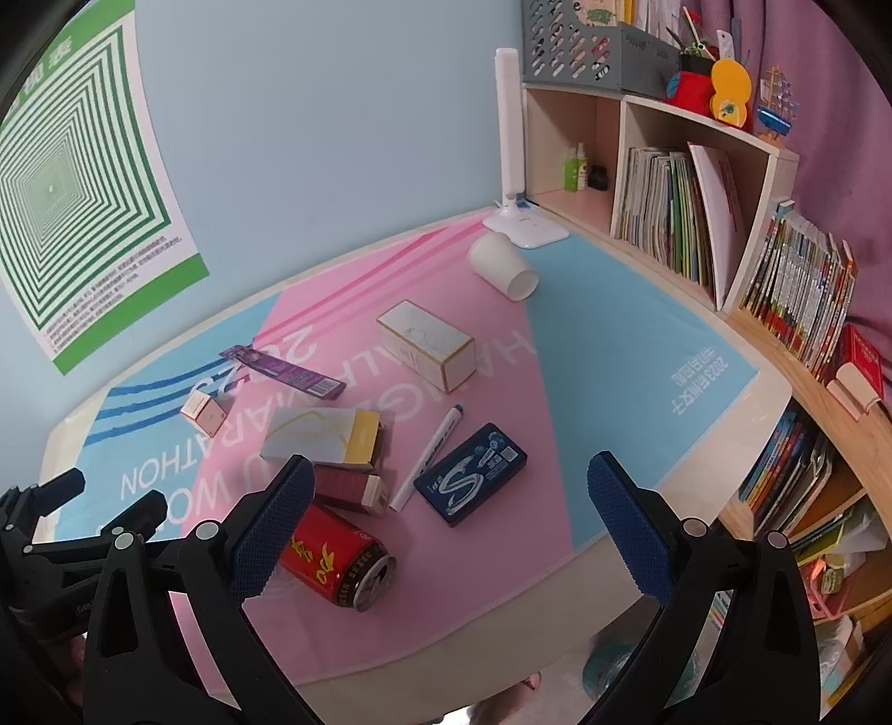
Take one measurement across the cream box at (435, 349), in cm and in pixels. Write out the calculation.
Actual span: about 12.3 cm
Edge pixels: (385, 313), (471, 375)
Span in the image = sqrt((471 - 385)^2 + (375 - 313)^2) = 106 px
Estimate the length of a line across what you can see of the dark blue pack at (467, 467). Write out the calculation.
Actual span: about 5.3 cm
Edge pixels: (452, 450), (492, 496)
Span in the image = sqrt((492 - 452)^2 + (496 - 450)^2) = 61 px
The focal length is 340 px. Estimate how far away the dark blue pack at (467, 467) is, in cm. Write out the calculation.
Depth = focal length * actual span / span in the image = 340 * 5.3 / 61 = 29.5 cm
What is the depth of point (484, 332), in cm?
42.5
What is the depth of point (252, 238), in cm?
52.4
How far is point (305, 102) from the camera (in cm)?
41.1
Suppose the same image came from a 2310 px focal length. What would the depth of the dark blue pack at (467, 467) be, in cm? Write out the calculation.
Depth = focal length * actual span / span in the image = 2310 * 5.3 / 61 = 200.7 cm
